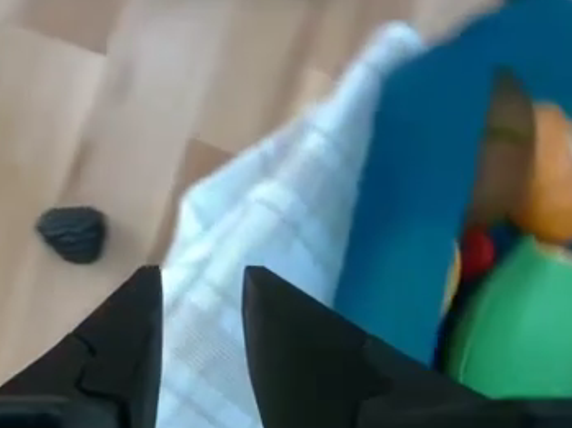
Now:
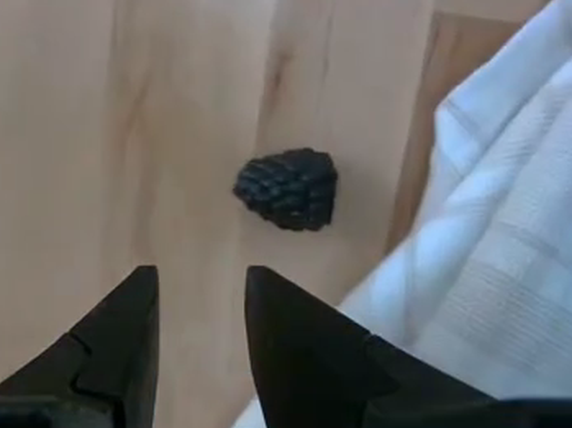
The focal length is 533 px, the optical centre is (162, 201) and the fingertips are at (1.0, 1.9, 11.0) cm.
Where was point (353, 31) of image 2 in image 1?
[136, 137]
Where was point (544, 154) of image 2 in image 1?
[234, 239]
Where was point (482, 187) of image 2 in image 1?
[198, 253]
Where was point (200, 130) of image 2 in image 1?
[20, 181]
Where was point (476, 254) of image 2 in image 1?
[188, 295]
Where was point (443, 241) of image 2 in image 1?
[172, 284]
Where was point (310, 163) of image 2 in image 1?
[89, 215]
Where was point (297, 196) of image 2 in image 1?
[77, 238]
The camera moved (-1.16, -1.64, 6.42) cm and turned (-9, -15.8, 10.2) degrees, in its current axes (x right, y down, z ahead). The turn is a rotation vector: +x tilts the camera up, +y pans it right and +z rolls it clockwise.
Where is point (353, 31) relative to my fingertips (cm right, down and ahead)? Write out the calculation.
In image 1: (136, 137)
Lens distortion: small
With the camera's turn undone = (136, 137) rotated by (9, 15.8, -10.2) degrees = (267, 40)
Parallax in x = 267 - 353 = -86 px
Pixels from centre = 267 - 162 = 105 px
Depth = (focal length * move right - pixels from centre * move ahead) / parallax = (533 * (-1.16) - 105 * 6.42) / (-86) = (-618.28 - 674.1) / (-86) = -1292.38 / (-86) = 15.0 cm
Right of the camera = (x - centre x) * depth / focal length = (353 - 162) * 15.0 / 533 = 5.4 cm
Down from the camera = (y - centre y) * depth / focal length = (31 - 201) * 15.0 / 533 = -4.8 cm
Offset = (right, down, depth) - fingertips = (5.4, -4.8, 15.0) - (1.0, 1.9, 11.0) = (4.4, -6.7, 4.0) cm
Would the fingertips close on that exact spot? no
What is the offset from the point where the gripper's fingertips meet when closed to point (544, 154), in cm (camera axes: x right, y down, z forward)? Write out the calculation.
In image 1: (234, 239)
Lens distortion: small
With the camera's turn undone = (234, 239) rotated by (9, 15.8, -10.2) degrees = (392, 126)
Parallax in x = 392 - 544 = -152 px
Pixels from centre = 392 - 162 = 230 px
Depth = (focal length * move right - pixels from centre * move ahead) / parallax = (533 * (-1.16) - 230 * 6.42) / (-152) = (-618.28 - 1476.6) / (-152) = -2094.88 / (-152) = 13.8 cm
Right of the camera = (x - centre x) * depth / focal length = (544 - 162) * 13.8 / 533 = 9.9 cm
Down from the camera = (y - centre y) * depth / focal length = (154 - 201) * 13.8 / 533 = -1.2 cm
Offset = (right, down, depth) - fingertips = (9.9, -1.2, 13.8) - (1.0, 1.9, 11.0) = (8.9, -3.1, 2.8) cm
Would the fingertips close on that exact spot? no
